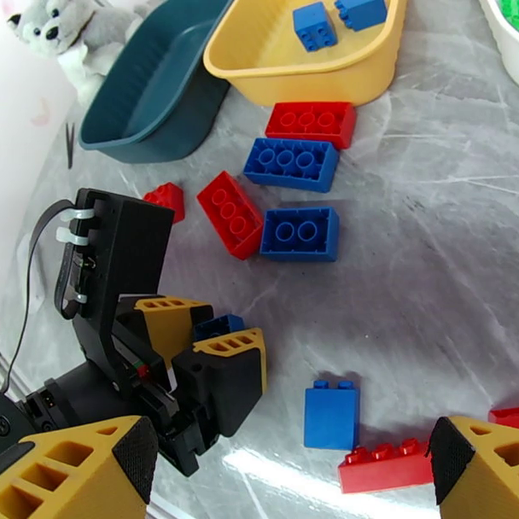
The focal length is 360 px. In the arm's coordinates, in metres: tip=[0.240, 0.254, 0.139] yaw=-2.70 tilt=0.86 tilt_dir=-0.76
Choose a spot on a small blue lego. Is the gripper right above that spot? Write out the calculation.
Small blue lego: at (331, 410)
Where the gripper would land: (379, 400)
Offset right in the image ≈ -0.026 m
Offset up in the image ≈ -0.003 m
Image right, in the arm's axes = (cos(yaw), sin(yaw)) = (cos(-2.70), sin(-2.70)) = (-0.904, -0.427)
Image up, in the arm's axes = (-sin(yaw), cos(yaw)) = (0.427, -0.904)
Move = offset right · image right + offset up · image up = -0.026 · (-0.904, -0.427) + (-0.003) · (0.427, -0.904) = (0.022, 0.014) m
Goal = tip + move = (0.240, 0.254) + (0.022, 0.014) = (0.262, 0.268) m
Length of the move = √(0.022² + 0.014²) = 0.026 m
Lined up (within 0.02 m)? 0.026 ≥ 0.02, so no
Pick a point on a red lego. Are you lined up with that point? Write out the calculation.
Red lego: at (310, 121)
Where the gripper would land: (379, 400)
Offset right in the image ≈ -0.034 m
Offset up in the image ≈ 0.203 m
Image right, in the arm's axes = (cos(yaw), sin(yaw)) = (cos(-2.70), sin(-2.70)) = (-0.904, -0.427)
Image up, in the arm's axes = (-sin(yaw), cos(yaw)) = (0.427, -0.904)
Move = offset right · image right + offset up · image up = -0.034 · (-0.904, -0.427) + 0.203 · (0.427, -0.904) = (0.117, -0.169) m
Goal = tip + move = (0.240, 0.254) + (0.117, -0.169) = (0.357, 0.085) m
Length of the move = √(0.117² + (-0.169)²) = 0.206 m
Lined up (within 0.02 m)? 0.206 ≥ 0.02, so no
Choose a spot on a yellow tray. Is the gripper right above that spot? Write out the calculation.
Yellow tray: at (255, 51)
Where the gripper would land: (379, 400)
Offset right in the image ≈ -0.086 m
Offset up in the image ≈ 0.316 m
Image right, in the arm's axes = (cos(yaw), sin(yaw)) = (cos(-2.70), sin(-2.70)) = (-0.904, -0.427)
Image up, in the arm's axes = (-sin(yaw), cos(yaw)) = (0.427, -0.904)
Move = offset right · image right + offset up · image up = -0.086 · (-0.904, -0.427) + 0.316 · (0.427, -0.904) = (0.213, -0.249) m
Goal = tip + move = (0.240, 0.254) + (0.213, -0.249) = (0.453, 0.005) m
Length of the move = √(0.213² + (-0.249)²) = 0.328 m
Lined up (within 0.02 m)? 0.328 ≥ 0.02, so no
